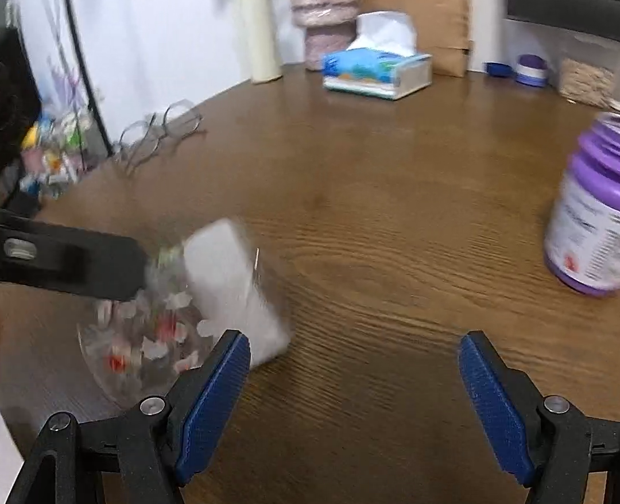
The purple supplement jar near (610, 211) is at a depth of 12.9 cm.
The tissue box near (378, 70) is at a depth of 42.6 cm.
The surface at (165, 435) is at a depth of 7.0 cm.
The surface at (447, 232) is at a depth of 23.0 cm.
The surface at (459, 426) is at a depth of 13.4 cm.
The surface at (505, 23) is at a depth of 46.7 cm.
